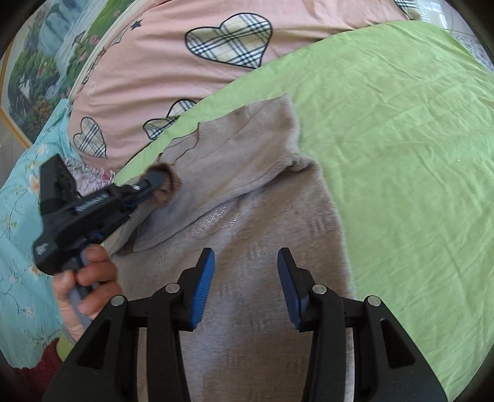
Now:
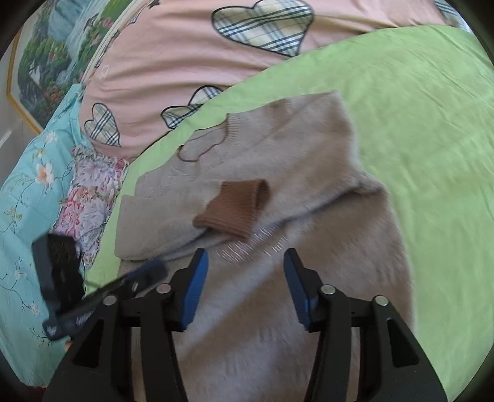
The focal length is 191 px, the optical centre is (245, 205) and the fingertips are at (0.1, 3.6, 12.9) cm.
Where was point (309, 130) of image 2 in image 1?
[262, 130]
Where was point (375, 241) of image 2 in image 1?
[305, 203]
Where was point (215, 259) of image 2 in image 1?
[186, 238]
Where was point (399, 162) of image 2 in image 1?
[333, 143]
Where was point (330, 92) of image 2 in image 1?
[282, 96]
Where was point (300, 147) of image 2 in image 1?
[254, 144]
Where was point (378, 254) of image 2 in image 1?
[308, 213]
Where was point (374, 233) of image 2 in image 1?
[305, 197]
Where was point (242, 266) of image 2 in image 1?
[207, 240]
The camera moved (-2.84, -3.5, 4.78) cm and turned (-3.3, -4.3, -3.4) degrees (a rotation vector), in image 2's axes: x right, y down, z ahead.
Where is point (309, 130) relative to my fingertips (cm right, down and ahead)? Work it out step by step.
In image 1: (262, 130)
Lens distortion: too large to triangulate
Depth by eye ≈ 22.7 cm
Right of the camera ≈ 8.4 cm
Down from the camera ≈ -9.7 cm
From the fingertips = (right, down, depth) − fingertips = (8.4, -9.7, 22.7) − (0.1, 3.6, 12.9) = (8.3, -13.3, 9.8) cm
Is that point where the fingertips would close? no
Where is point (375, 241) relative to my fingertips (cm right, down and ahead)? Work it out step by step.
In image 1: (305, 203)
Lens distortion: too large to triangulate
Depth by eye ≈ 11.8 cm
Right of the camera ≈ 9.8 cm
Down from the camera ≈ 2.8 cm
From the fingertips = (right, down, depth) − fingertips = (9.8, 2.8, 11.8) − (0.1, 3.6, 12.9) = (9.7, -0.8, -1.1) cm
Is that point where the fingertips would close? no
